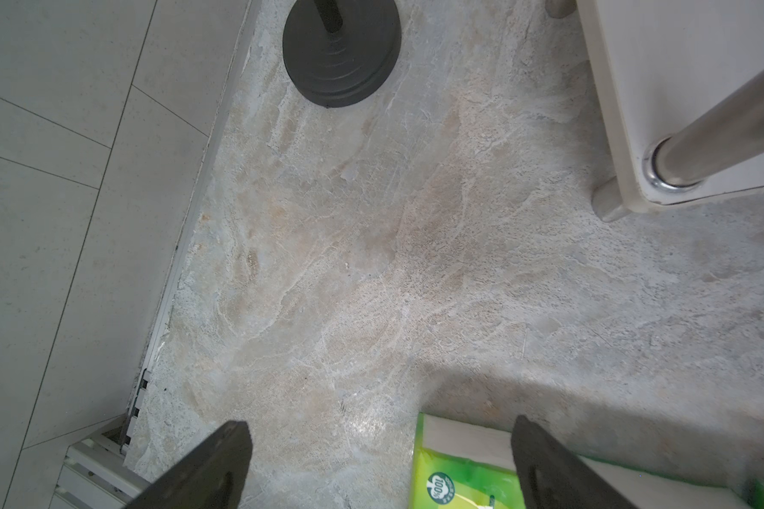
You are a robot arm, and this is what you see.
Looking at the image, is the black stand @ (340, 43) situated on the gripper's left or right?
Answer: left
How far is the black stand @ (340, 43) displaced vertically from the end effector's aim, in the end effector frame? Use centimeters.
Answer: 13.8 up
How far must I push the gripper forward so the fingertips line up with the black stand @ (340, 43)? Use centimeters.
Answer: 24.4
